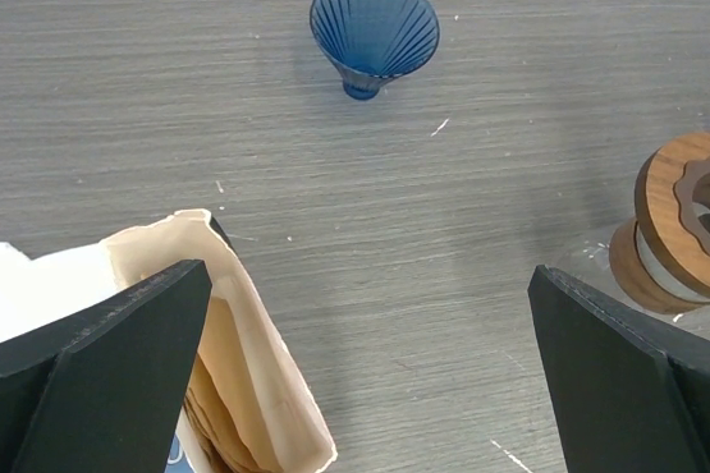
The blue ribbed cone at column 372, row 14 sits 0.328 meters from the gripper's fingertips.
